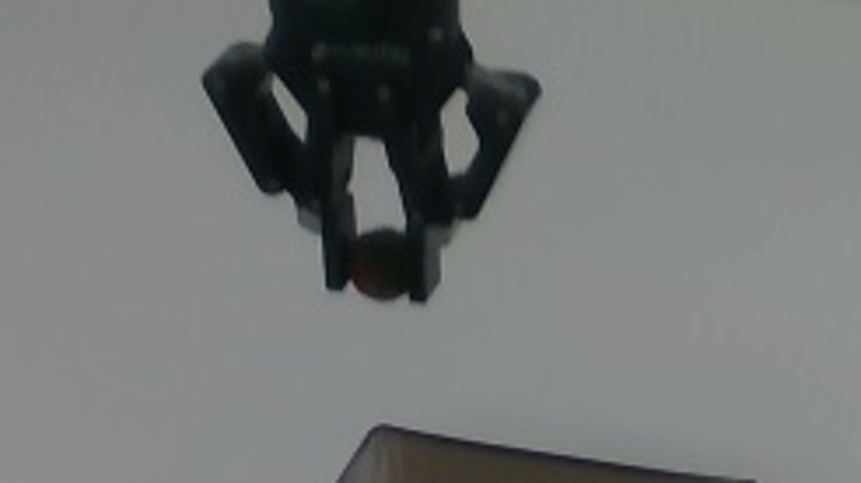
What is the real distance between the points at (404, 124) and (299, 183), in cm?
6.5
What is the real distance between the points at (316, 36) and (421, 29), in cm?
3.9
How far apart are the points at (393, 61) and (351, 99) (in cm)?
2.6
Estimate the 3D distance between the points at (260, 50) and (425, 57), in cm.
7.3
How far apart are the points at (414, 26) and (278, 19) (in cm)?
5.3
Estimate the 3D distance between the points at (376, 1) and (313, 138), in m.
0.080
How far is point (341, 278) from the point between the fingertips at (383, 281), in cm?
1.8
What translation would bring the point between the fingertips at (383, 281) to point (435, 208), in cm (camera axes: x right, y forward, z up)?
2.4, -3.5, 3.3
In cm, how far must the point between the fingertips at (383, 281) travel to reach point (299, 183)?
5.6
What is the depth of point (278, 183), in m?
0.861
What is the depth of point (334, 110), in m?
0.835
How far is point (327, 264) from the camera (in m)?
0.874
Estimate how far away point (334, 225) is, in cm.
86.6
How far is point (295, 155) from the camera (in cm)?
87.3
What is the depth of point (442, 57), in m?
0.817
